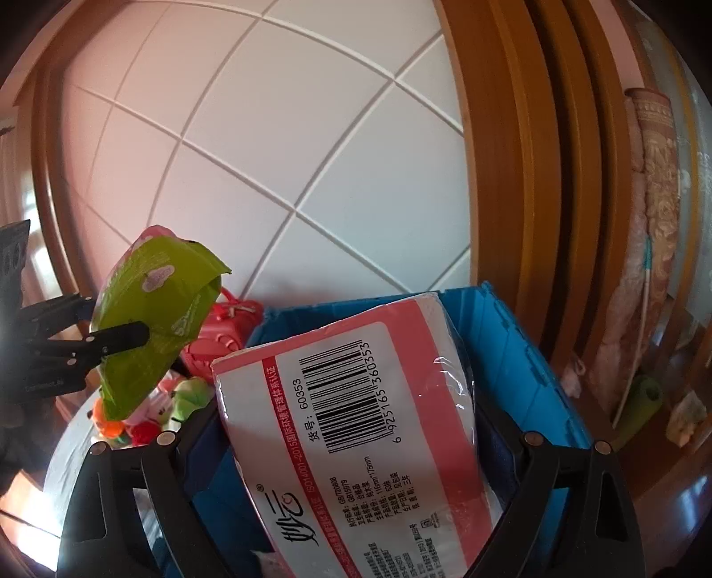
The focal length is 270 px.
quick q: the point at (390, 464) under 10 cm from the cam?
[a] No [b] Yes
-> [b]
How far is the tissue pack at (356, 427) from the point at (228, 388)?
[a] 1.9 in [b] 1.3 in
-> [a]
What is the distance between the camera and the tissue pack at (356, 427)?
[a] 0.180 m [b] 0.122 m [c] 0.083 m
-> [c]
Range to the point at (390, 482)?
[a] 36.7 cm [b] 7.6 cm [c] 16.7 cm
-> [b]
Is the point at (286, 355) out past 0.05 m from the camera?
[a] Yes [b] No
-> [a]
